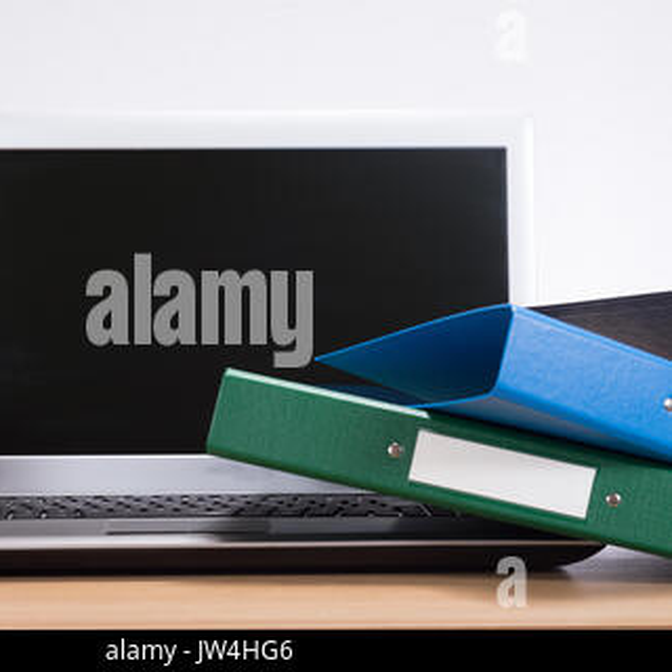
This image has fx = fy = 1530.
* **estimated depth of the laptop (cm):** 98.6
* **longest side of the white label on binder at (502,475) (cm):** 9.1
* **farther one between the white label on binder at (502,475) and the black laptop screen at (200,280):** black laptop screen
